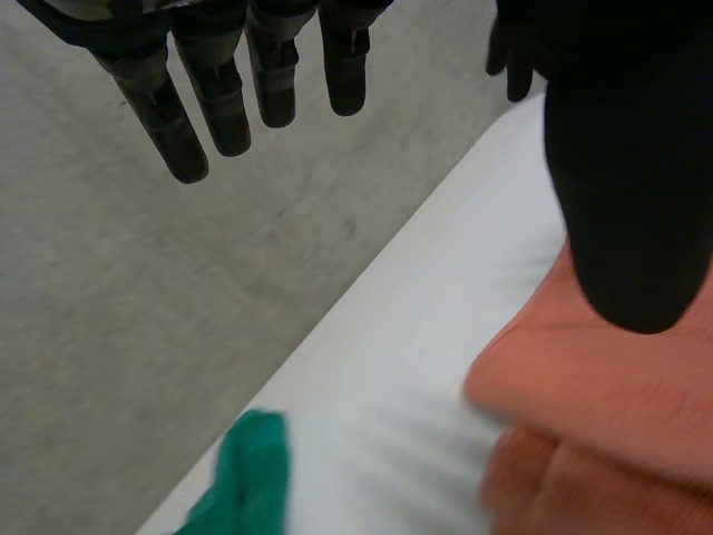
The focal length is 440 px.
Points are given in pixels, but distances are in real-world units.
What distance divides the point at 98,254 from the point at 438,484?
524mm

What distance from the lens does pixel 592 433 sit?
0.222 meters

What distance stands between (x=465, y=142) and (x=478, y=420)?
0.708m

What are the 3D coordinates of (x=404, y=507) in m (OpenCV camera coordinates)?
(0.031, 0.152, 0.280)

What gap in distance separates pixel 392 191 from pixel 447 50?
335 millimetres

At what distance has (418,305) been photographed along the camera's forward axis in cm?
49.0

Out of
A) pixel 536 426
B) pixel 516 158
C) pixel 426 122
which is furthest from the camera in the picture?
pixel 426 122

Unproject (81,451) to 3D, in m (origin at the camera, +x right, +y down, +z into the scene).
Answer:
(-0.353, 0.232, 0.555)

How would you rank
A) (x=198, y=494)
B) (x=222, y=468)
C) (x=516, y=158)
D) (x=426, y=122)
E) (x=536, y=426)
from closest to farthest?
(x=536, y=426) < (x=222, y=468) < (x=198, y=494) < (x=516, y=158) < (x=426, y=122)

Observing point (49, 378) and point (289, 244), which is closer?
point (49, 378)

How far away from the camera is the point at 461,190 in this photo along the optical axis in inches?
28.16

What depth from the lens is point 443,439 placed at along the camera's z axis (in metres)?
0.302

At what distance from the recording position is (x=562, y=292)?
0.320 metres

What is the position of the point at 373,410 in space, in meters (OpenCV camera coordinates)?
(0.014, 0.125, 0.390)

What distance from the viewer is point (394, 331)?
483mm

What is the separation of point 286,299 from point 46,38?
1.562 feet

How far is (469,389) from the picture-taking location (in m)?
0.312

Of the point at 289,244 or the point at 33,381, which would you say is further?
the point at 289,244

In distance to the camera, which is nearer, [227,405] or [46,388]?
[46,388]

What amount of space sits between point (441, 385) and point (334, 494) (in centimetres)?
11.9

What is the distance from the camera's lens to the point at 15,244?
53.9 centimetres

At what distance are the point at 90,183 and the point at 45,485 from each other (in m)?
0.386

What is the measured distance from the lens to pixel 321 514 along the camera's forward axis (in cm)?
33.1
